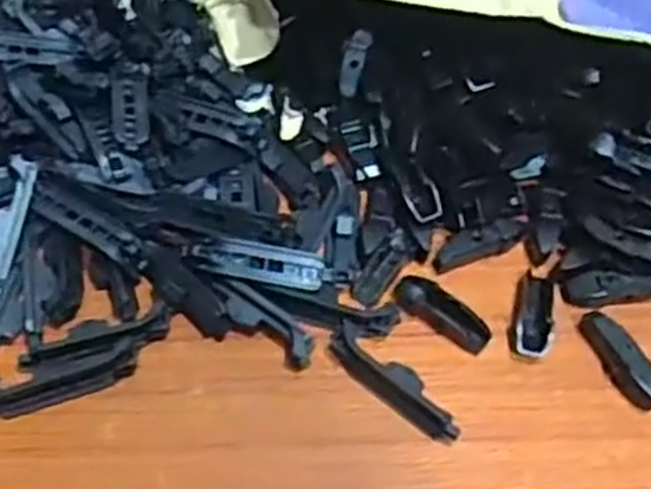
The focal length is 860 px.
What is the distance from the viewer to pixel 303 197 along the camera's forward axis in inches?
18.27

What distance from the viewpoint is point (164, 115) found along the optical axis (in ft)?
1.54

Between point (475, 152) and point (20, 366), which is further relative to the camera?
point (475, 152)

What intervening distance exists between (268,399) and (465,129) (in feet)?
0.60

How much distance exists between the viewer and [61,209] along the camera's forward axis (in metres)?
0.44

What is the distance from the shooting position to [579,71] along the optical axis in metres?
0.49

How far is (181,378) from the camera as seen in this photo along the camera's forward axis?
42.1cm

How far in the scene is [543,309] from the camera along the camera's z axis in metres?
0.44

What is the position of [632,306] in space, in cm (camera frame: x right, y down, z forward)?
(15.9, 3.2, 46.5)

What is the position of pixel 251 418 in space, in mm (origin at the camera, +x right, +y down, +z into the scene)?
(-35, 84, 412)

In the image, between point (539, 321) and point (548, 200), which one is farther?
point (548, 200)

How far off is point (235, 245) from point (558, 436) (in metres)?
0.18

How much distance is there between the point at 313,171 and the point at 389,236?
0.06 meters

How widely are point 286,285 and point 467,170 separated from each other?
11.6 cm

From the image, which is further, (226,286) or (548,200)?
(548,200)

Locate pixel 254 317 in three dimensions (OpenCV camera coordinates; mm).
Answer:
(-36, 36, 430)

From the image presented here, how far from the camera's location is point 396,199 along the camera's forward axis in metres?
0.48

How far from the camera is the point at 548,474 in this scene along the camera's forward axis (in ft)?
1.32

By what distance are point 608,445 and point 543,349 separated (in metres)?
0.05

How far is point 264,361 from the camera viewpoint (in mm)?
428

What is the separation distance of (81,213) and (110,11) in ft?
0.43
